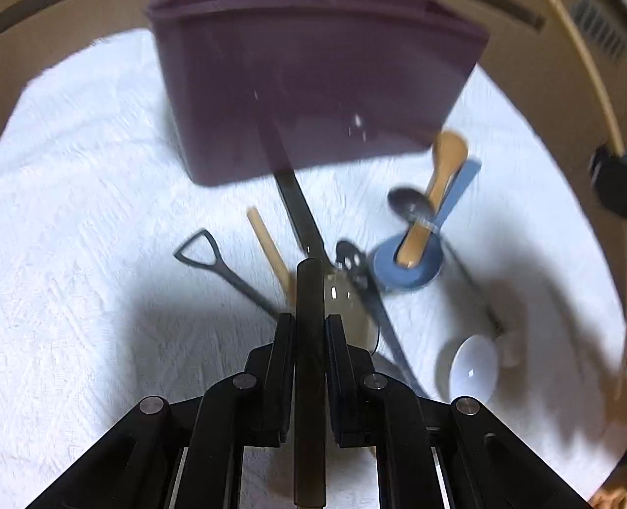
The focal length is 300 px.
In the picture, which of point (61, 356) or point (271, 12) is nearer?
point (271, 12)

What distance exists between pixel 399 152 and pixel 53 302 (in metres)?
0.261

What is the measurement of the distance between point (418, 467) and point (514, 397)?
15.6 centimetres

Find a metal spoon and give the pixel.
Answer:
[310, 303]

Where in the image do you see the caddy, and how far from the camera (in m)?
(316, 72), 0.125 m

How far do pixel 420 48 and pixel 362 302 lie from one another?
141mm

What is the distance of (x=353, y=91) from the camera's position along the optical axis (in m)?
0.144

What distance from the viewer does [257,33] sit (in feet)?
0.318

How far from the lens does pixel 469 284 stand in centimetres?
17.8

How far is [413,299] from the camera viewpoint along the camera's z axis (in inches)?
6.67

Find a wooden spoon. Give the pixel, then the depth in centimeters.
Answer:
(440, 185), 20.0 centimeters

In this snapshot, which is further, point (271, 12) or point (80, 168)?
point (80, 168)

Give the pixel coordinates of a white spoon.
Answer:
[472, 367]

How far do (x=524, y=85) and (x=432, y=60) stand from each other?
18.30 inches

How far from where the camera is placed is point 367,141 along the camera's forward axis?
187 millimetres

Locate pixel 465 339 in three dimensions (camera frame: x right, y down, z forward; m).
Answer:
(0.092, 0.052, 0.163)

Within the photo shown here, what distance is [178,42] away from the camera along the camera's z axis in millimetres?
88

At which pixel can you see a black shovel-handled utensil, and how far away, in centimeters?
[218, 269], 16.1 centimeters

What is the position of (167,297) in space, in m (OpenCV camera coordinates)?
(-0.079, 0.024, 0.150)

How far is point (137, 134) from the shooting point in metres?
0.190

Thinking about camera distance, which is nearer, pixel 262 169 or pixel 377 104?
pixel 377 104

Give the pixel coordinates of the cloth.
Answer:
(60, 254)

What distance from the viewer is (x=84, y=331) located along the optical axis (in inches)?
5.27
